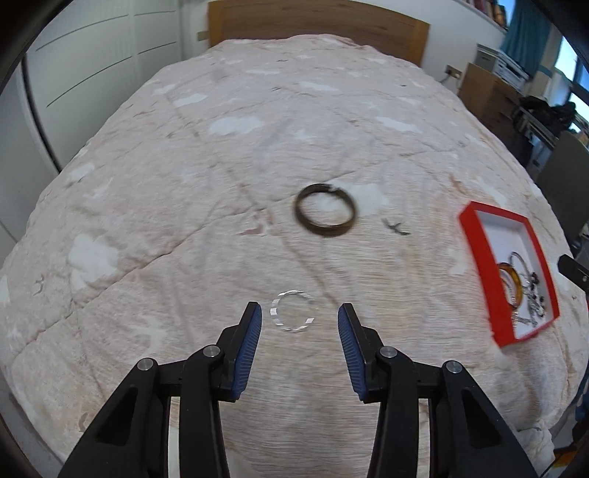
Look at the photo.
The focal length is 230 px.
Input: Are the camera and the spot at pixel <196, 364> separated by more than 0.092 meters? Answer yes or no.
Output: no
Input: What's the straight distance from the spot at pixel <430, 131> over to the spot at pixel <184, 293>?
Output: 0.637 meters
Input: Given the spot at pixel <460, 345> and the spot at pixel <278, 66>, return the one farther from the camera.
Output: the spot at pixel <278, 66>
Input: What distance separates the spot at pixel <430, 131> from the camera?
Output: 0.465 meters
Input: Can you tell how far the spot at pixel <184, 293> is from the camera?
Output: 0.197 meters
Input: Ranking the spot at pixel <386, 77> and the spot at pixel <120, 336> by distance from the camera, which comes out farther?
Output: the spot at pixel <386, 77>
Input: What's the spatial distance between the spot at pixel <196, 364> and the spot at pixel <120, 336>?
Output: 0.181 meters
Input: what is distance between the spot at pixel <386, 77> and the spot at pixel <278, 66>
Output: 0.476 meters
